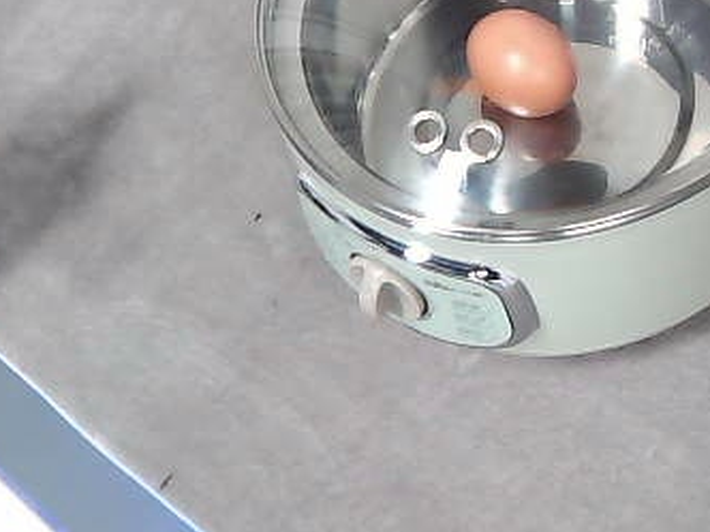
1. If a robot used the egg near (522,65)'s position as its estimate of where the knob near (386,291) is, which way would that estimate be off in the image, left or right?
Right.
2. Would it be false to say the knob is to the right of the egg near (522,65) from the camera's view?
Yes.
